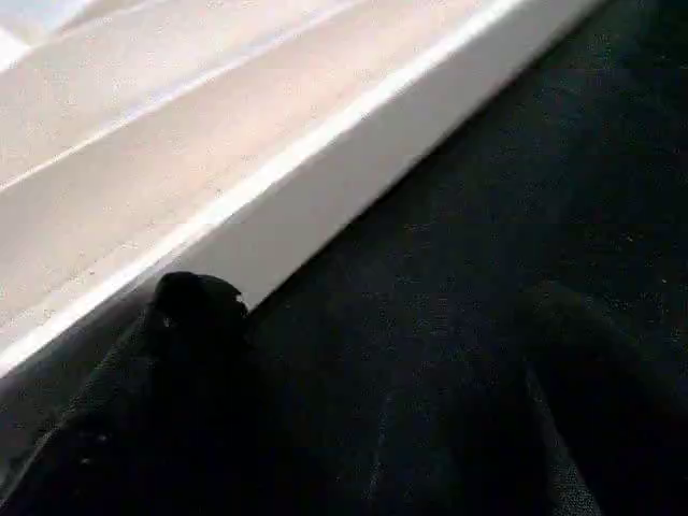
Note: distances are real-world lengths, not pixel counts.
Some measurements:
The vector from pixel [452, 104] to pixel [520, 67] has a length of 0.050 m.
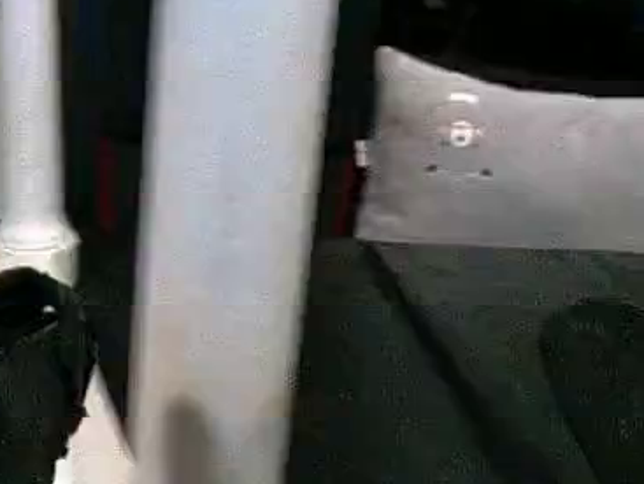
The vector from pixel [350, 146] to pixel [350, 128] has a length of 0.019 m.
